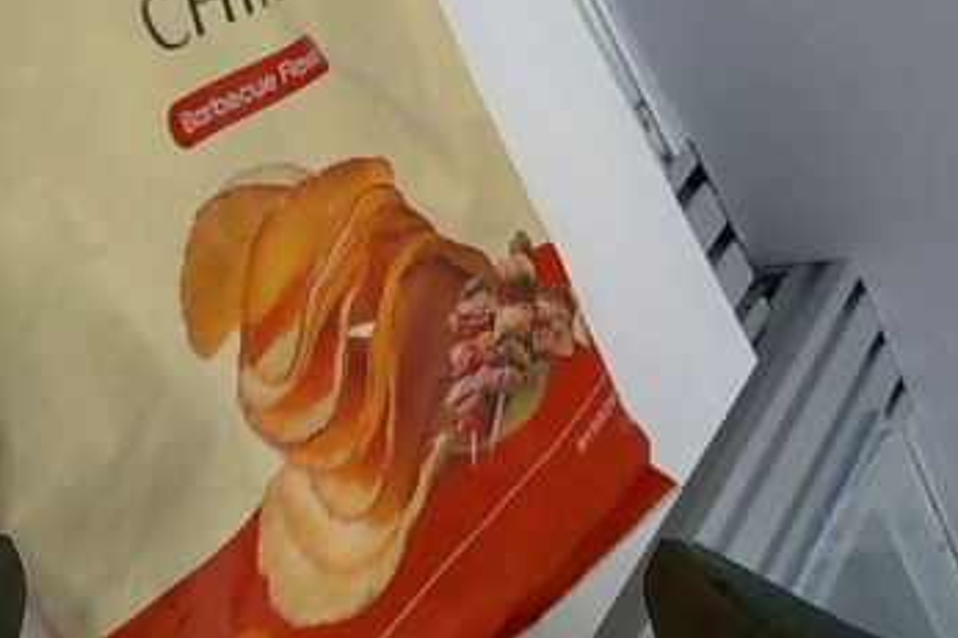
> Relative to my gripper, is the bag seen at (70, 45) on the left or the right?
left
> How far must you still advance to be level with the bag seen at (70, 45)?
4 in
